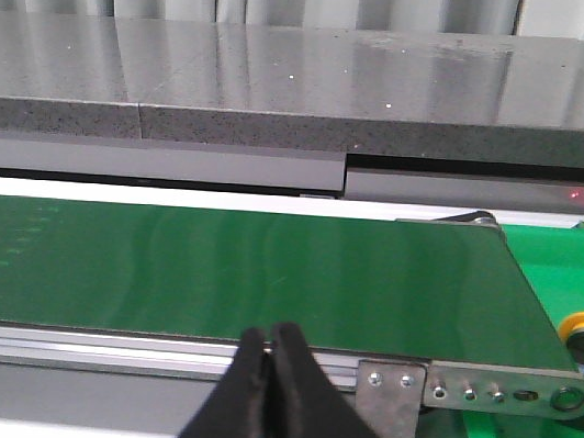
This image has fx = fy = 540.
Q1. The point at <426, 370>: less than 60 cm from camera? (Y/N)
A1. Y.

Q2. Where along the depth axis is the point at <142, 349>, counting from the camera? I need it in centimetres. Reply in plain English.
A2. I'd estimate 28.5 cm.

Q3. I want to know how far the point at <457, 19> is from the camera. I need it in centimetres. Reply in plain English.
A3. It's 108.5 cm away.

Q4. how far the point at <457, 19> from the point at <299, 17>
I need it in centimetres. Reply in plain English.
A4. Around 31.2 cm, point to point.

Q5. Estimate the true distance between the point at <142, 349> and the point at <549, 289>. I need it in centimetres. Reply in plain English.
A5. About 34.1 cm, straight-line.

